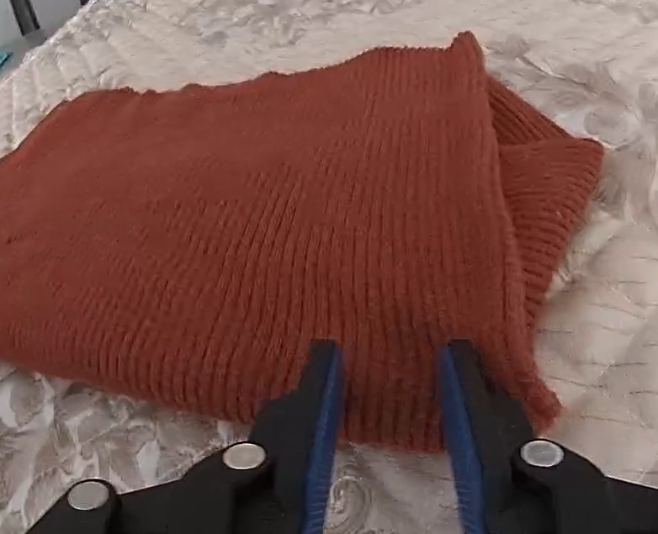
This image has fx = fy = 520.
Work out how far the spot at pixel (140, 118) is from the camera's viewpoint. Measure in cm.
26.1cm
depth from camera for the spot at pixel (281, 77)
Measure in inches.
9.7in
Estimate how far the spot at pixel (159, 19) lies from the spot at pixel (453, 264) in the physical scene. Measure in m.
0.426m
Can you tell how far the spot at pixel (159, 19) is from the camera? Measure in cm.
43.5cm
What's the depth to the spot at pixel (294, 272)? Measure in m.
0.150m
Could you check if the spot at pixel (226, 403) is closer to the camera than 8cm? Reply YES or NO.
NO
